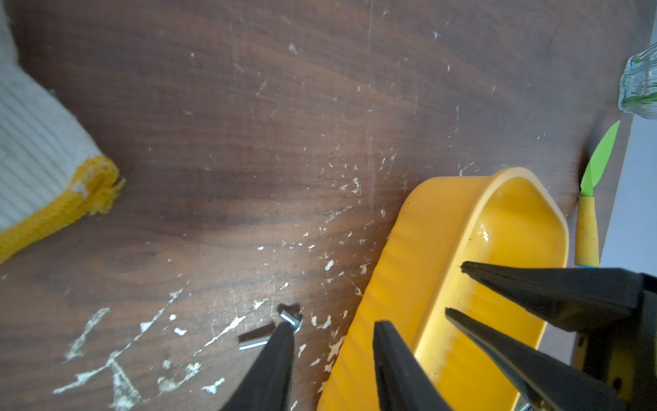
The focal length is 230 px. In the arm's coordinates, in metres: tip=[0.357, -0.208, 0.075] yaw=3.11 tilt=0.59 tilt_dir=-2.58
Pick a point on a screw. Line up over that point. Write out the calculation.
Screw: at (297, 320)
Going straight down, the gripper lands at: (284, 273)
Gap right in the picture ≈ 0.007 m
Gap up in the picture ≈ -0.032 m
Picture right, in the arm's axes = (cos(yaw), sin(yaw)) = (cos(3.11), sin(3.11)) = (-1.000, 0.032)
Picture up, in the arm's axes = (-sin(yaw), cos(yaw)) = (-0.032, -1.000)
Move = gap right × picture right + gap up × picture up = 0.007 × (-1.000, 0.032) + (-0.032) × (-0.032, -1.000) = (-0.006, 0.032) m
Target = tip + move = (0.357, -0.208) + (-0.006, 0.032) = (0.351, -0.176) m
Length of the move = √((-0.006)² + 0.032²) = 0.033 m
Already lined up (within 0.02 m)? 0.033 ≥ 0.02, so no
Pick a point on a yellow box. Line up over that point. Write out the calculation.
Yellow box: at (493, 220)
Going straight down, the gripper lands at: (284, 273)
Gap right in the picture ≈ 0.206 m
Gap up in the picture ≈ 0.014 m
Picture right, in the arm's axes = (cos(yaw), sin(yaw)) = (cos(3.11), sin(3.11)) = (-1.000, 0.032)
Picture up, in the arm's axes = (-sin(yaw), cos(yaw)) = (-0.032, -1.000)
Move = gap right × picture right + gap up × picture up = 0.206 × (-1.000, 0.032) + 0.014 × (-0.032, -1.000) = (-0.206, -0.007) m
Target = tip + move = (0.357, -0.208) + (-0.206, -0.007) = (0.151, -0.215) m
Length of the move = √((-0.206)² + (-0.007)²) = 0.206 m
Already lined up (within 0.02 m)? 0.206 ≥ 0.02, so no
